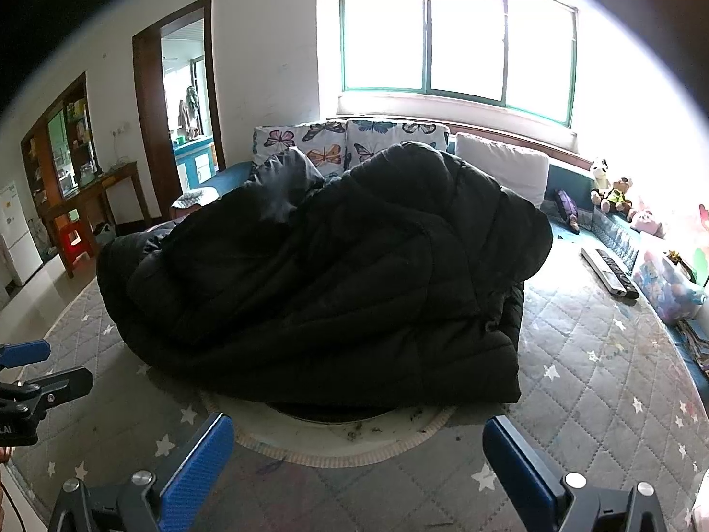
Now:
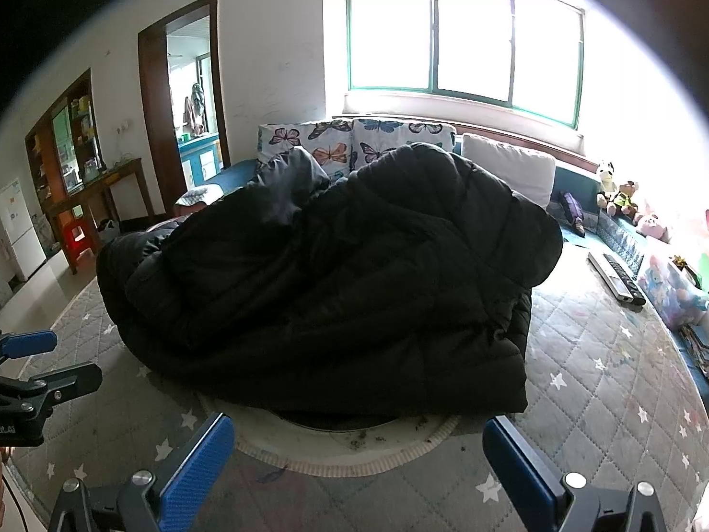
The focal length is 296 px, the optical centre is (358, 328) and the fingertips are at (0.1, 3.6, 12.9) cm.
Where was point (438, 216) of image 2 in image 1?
[431, 213]
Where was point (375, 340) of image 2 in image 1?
[371, 333]
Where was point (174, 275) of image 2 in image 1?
[175, 272]
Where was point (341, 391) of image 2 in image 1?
[338, 383]
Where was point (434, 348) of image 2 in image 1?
[429, 340]
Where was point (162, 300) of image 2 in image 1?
[164, 297]
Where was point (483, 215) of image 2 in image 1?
[474, 211]
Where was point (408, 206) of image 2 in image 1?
[402, 203]
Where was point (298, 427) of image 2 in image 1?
[297, 420]
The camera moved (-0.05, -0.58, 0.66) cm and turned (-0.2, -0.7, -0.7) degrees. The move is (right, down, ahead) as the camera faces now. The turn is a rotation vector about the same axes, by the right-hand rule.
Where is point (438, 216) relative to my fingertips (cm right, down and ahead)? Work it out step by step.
In image 1: (431, 213)
Lens distortion: small
Without the rotation = (431, 213) rotated by (0.2, 0.7, 0.7) degrees = (436, 212)
Disparity in y = 212 − 216 = -4 px, too small to triangulate
Depth by eye ≈ 21.5 cm
Right of the camera ≈ 6.4 cm
Down from the camera ≈ -8.8 cm
Offset = (right, down, depth) − fingertips = (6.4, -8.8, 21.5) − (0.1, 3.6, 12.9) = (6.3, -12.4, 8.6) cm
Between the fingers? no
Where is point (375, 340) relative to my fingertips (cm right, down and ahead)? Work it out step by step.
In image 1: (371, 333)
Lens distortion: small
Without the rotation = (371, 333) rotated by (0.2, 0.7, 0.7) degrees = (375, 332)
Disparity in y = 332 − 340 = -8 px, too small to triangulate
Depth by eye ≈ 22.2 cm
Right of the camera = (x − centre x) × depth ÷ focal length = (375 − 358) × 22.2 ÷ 296 = 1.3 cm
Down from the camera = (y − centre y) × depth ÷ focal length = (340 − 328) × 22.2 ÷ 296 = 0.9 cm
Offset = (right, down, depth) − fingertips = (1.3, 0.9, 22.2) − (0.1, 3.6, 12.9) = (1.2, -2.7, 9.3) cm
Between the fingers? no
